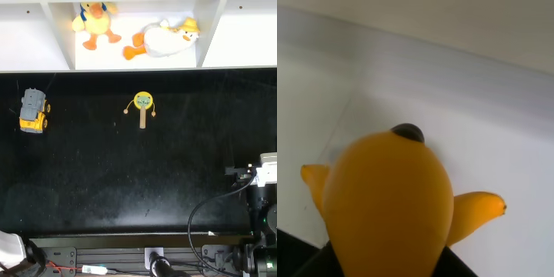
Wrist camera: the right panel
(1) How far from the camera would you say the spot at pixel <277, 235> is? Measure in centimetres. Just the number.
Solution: 16.2
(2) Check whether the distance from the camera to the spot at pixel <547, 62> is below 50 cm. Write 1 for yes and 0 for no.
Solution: 1
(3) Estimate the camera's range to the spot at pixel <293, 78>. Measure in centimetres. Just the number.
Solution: 21.3
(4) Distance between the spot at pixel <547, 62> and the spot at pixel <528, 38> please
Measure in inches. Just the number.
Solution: 1.2
